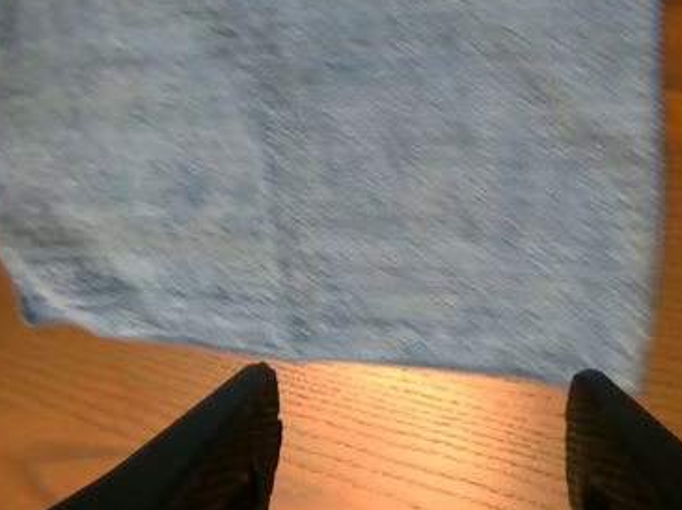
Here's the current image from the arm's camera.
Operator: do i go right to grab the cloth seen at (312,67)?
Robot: nope
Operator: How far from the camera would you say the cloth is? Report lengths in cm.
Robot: 22.9 centimeters
